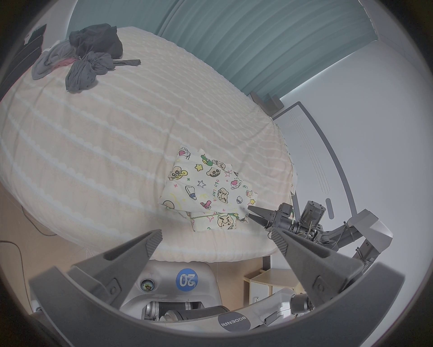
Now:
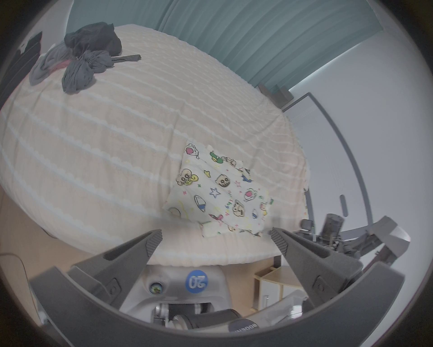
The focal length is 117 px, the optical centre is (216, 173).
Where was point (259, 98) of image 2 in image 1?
[250, 106]
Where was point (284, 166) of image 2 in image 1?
[271, 170]
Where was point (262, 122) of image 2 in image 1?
[252, 129]
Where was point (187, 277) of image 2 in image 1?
[177, 276]
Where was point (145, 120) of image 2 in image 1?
[143, 124]
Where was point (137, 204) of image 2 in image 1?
[135, 199]
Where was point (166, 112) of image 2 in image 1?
[163, 117]
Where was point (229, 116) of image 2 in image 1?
[220, 123]
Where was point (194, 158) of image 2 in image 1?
[185, 159]
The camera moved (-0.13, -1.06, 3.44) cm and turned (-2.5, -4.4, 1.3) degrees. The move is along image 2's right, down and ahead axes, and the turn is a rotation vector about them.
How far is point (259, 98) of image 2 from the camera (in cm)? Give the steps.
In image 1: (250, 106)
Lens distortion: too large to triangulate
Depth ≈ 93.3 cm
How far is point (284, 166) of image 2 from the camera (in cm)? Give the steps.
In image 1: (271, 170)
Lens distortion: too large to triangulate
Depth ≈ 62.0 cm
